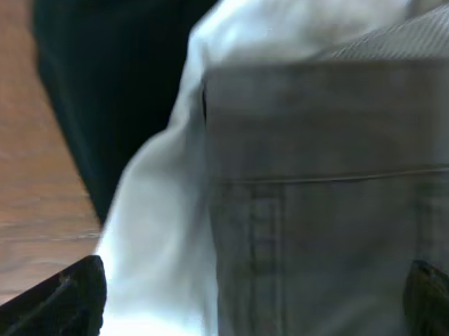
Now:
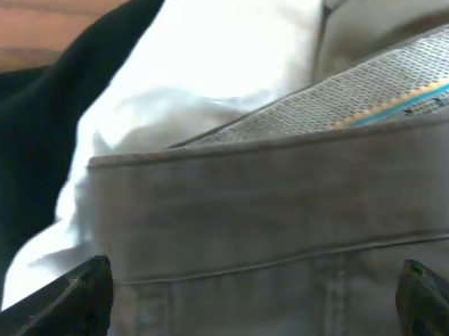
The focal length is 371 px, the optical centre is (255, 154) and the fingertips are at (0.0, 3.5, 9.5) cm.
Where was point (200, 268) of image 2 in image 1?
[311, 174]
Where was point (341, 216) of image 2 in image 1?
[446, 138]
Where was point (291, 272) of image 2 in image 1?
[394, 185]
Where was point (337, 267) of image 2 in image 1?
[436, 185]
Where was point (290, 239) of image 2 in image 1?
[398, 155]
